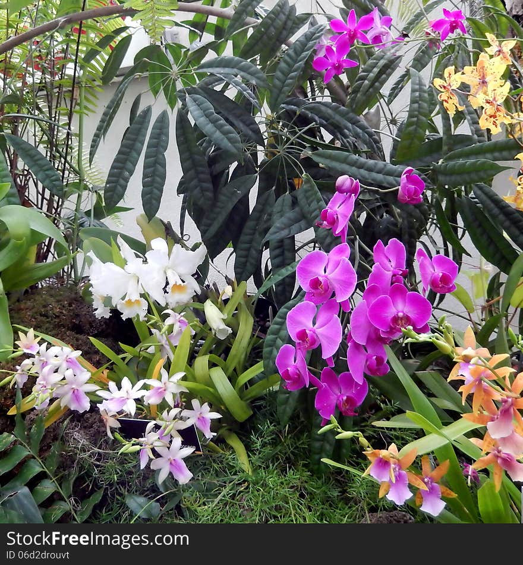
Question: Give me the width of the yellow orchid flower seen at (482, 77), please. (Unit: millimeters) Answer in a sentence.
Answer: For the yellow orchid flower seen at (482, 77), the width is 65 millimetres.

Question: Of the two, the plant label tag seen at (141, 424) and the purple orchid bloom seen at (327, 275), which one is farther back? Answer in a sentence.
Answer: Between the plant label tag seen at (141, 424) and the purple orchid bloom seen at (327, 275), the one lying at greater depth is the plant label tag.

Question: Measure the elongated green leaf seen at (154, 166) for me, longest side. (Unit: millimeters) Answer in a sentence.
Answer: Along its longest axis, the elongated green leaf seen at (154, 166) measures 202 millimetres.

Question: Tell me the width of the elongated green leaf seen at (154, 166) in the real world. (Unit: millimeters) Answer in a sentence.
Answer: The true width of the elongated green leaf seen at (154, 166) is 43 millimetres.

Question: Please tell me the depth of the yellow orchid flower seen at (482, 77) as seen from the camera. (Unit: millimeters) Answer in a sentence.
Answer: Looking through the camera, the yellow orchid flower seen at (482, 77) is about 1167 millimetres away.

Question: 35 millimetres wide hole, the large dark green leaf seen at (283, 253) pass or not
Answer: No.

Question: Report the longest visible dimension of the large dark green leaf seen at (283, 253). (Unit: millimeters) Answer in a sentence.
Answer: The true length of the large dark green leaf seen at (283, 253), not its pixel size, is 201 millimetres.

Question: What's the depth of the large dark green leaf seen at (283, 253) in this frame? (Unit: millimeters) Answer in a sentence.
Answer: Looking through the camera, the large dark green leaf seen at (283, 253) is about 1278 millimetres away.

